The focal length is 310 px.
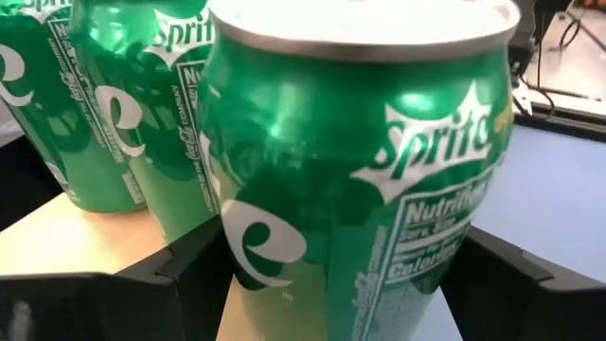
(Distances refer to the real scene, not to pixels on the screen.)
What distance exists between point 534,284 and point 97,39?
0.409ft

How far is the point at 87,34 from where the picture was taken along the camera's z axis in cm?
8.8

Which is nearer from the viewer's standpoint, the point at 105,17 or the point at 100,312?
the point at 100,312

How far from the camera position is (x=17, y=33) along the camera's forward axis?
0.108 m

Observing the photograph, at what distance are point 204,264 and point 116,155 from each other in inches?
4.06

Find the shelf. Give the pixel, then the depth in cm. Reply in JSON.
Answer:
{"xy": [85, 241], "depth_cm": 16.1}

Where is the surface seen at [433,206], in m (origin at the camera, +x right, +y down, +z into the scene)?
(0.026, 0.007, 0.062)

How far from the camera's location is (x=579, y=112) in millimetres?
556

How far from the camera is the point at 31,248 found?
15.7 cm

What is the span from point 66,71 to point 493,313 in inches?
6.45

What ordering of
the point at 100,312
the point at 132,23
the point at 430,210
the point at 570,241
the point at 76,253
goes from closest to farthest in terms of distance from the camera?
the point at 100,312 < the point at 430,210 < the point at 132,23 < the point at 76,253 < the point at 570,241

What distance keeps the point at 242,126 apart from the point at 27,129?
0.435 feet

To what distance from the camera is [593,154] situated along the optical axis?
47.3 centimetres

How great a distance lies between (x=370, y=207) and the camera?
60 millimetres

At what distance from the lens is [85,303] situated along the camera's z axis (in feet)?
0.130

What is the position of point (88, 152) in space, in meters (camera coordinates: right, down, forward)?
(-0.102, -0.009, 0.143)

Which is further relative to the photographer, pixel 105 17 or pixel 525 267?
pixel 105 17

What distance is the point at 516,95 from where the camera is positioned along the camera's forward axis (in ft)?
1.855
